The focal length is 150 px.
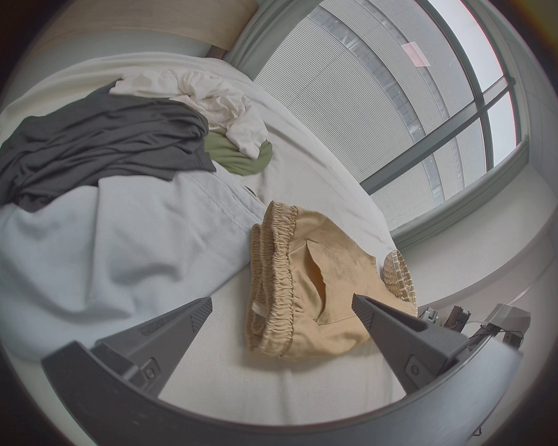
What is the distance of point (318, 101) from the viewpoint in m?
0.888

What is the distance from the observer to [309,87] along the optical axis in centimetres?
82.1

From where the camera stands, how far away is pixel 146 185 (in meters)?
0.108

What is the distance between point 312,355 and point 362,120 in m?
1.391

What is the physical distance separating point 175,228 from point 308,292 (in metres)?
0.153

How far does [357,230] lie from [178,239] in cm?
54.2

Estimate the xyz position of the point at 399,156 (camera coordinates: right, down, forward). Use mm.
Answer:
(1114, -618, 1077)

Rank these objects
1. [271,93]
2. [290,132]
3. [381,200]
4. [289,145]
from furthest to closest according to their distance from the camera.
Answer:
[381,200] > [271,93] > [290,132] > [289,145]

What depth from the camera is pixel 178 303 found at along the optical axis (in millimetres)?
105

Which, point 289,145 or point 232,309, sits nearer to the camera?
point 232,309

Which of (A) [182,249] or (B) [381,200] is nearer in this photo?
(A) [182,249]

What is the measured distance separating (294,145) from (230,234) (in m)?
0.436

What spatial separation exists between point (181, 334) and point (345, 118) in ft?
4.469

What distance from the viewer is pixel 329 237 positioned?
245 millimetres

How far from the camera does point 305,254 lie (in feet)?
0.638

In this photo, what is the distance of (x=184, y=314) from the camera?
6.1 cm

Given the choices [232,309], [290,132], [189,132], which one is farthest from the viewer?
[290,132]

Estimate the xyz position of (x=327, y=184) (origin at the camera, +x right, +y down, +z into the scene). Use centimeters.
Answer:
(17.2, -13.9, 50.9)

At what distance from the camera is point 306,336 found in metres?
0.119

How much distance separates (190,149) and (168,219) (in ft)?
0.349

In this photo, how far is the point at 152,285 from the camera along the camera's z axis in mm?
92

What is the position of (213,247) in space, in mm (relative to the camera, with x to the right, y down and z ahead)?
(-69, 26, 151)

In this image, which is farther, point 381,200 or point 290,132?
point 381,200
